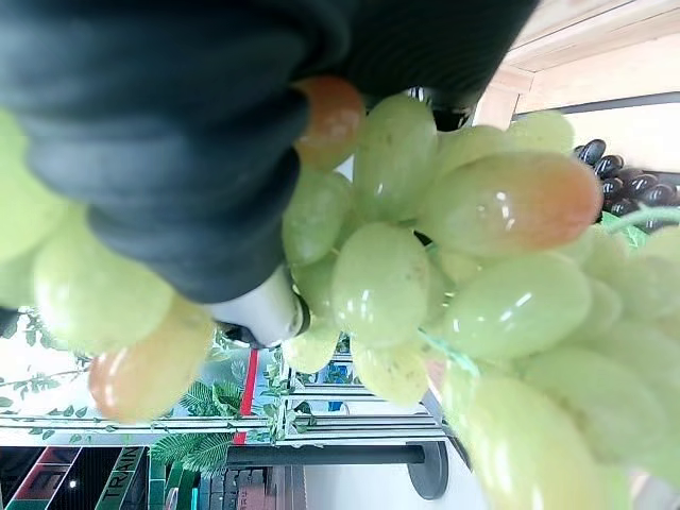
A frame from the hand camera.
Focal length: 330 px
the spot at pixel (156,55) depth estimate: 4cm
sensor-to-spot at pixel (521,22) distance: 6cm
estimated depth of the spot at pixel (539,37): 37cm
